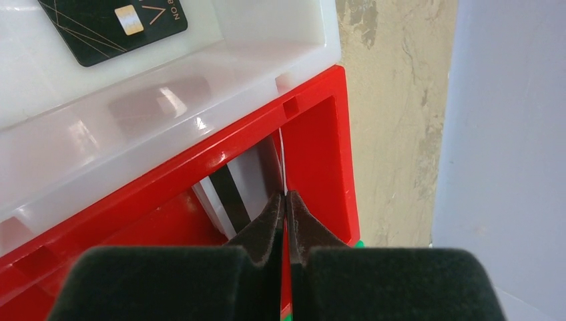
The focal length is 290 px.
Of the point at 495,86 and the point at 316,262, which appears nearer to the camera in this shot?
the point at 316,262

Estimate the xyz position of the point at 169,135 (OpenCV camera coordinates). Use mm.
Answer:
(-36, -9, 86)

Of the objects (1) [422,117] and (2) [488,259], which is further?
(2) [488,259]

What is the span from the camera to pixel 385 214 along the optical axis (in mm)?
405

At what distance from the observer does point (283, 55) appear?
0.12 meters

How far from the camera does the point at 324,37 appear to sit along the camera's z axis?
0.380 feet

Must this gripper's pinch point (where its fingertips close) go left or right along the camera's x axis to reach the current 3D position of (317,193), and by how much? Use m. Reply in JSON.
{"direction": "right", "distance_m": 0.020}

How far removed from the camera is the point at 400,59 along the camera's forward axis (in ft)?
1.00

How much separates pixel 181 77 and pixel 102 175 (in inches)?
2.53

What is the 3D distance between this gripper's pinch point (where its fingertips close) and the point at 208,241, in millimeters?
86

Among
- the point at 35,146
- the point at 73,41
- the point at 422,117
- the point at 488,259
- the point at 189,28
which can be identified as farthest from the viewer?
the point at 488,259

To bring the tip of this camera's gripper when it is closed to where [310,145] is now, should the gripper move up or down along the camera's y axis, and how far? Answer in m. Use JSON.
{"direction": "up", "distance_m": 0.026}

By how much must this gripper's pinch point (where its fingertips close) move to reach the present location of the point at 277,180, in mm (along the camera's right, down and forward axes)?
(-6, -5, 49)

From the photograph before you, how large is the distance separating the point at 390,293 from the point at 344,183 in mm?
132

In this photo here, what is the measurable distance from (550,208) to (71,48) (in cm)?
58.3

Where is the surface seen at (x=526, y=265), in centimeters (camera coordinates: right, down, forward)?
(41.9, 17.6, 50.3)

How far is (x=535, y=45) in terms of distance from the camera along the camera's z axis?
0.35m

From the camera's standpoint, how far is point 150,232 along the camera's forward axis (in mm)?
174

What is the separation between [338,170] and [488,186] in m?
0.45

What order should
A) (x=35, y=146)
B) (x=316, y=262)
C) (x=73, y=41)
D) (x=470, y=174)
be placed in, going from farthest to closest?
1. (x=470, y=174)
2. (x=73, y=41)
3. (x=35, y=146)
4. (x=316, y=262)

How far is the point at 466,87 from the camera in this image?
0.43m

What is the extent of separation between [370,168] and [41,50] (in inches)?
11.76

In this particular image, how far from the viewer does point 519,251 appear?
19.73 inches

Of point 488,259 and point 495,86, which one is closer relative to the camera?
point 495,86

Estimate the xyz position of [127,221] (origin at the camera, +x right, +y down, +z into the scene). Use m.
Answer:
(-0.047, 0.016, 0.084)

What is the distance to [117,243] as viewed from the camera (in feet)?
0.53
